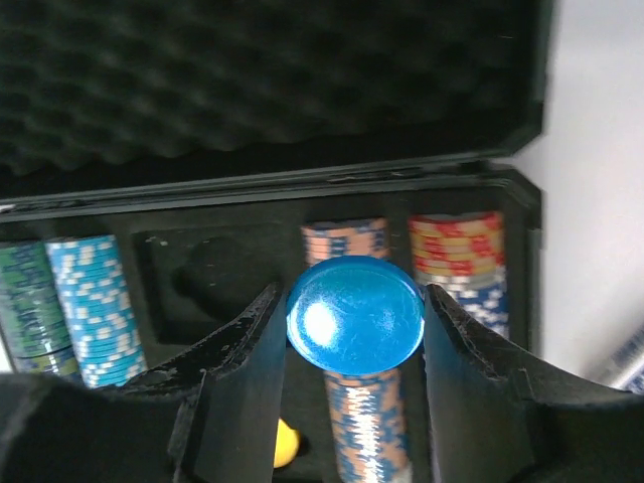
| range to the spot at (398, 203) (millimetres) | 196 |
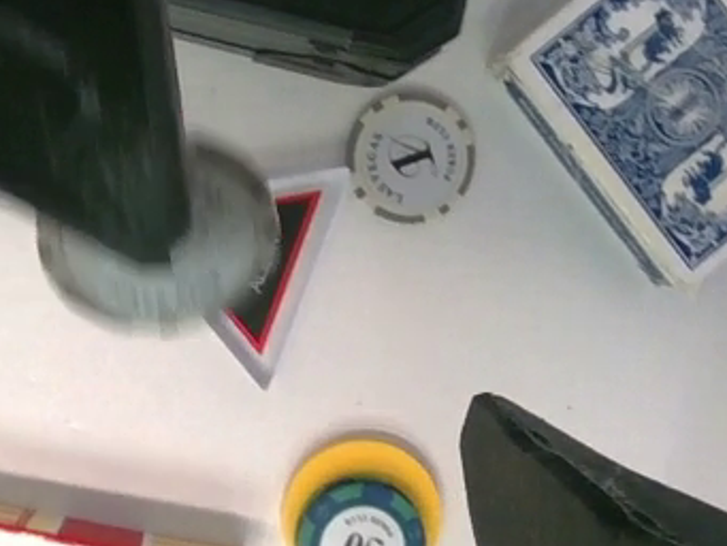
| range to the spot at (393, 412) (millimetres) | 295 |
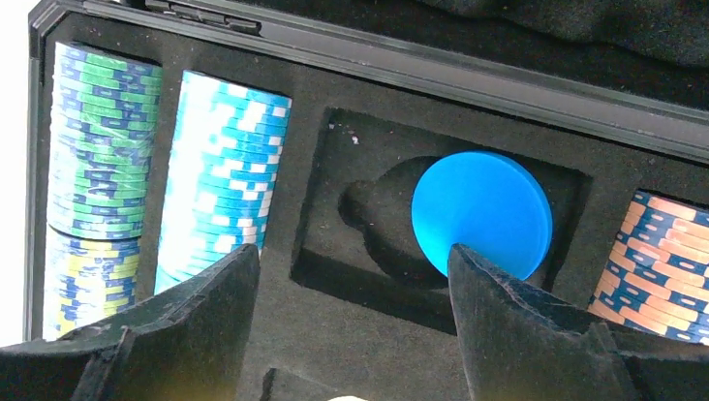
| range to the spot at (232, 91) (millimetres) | 132 |
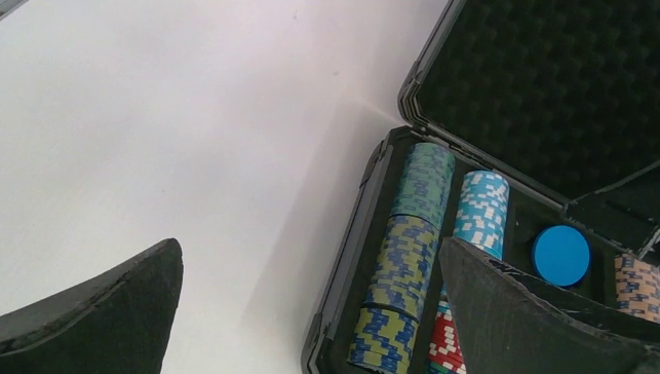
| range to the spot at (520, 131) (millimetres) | 392 |
